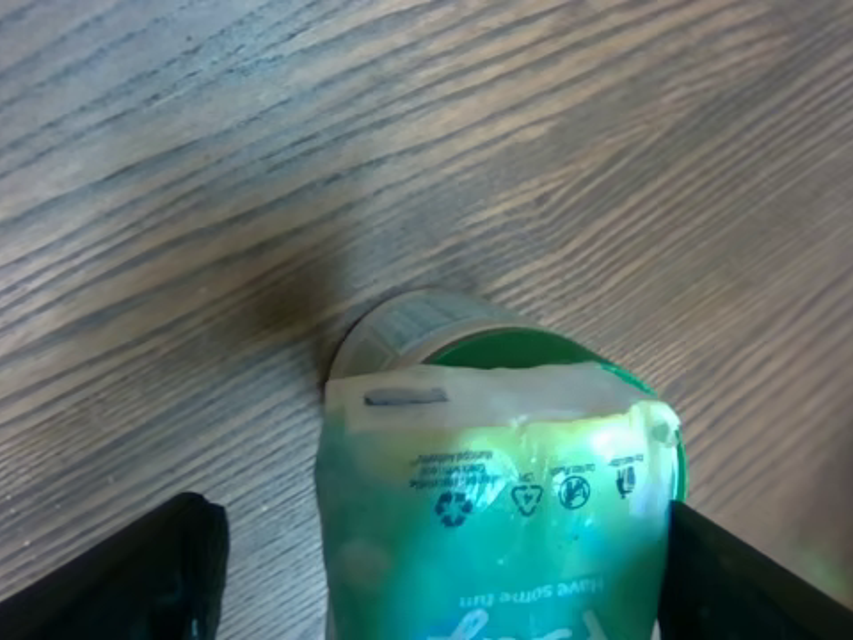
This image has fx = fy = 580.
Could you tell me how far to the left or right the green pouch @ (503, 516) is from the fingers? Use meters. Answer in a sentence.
I need to move sideways to line up with the green pouch @ (503, 516), and the move is 0.010 meters to the right.
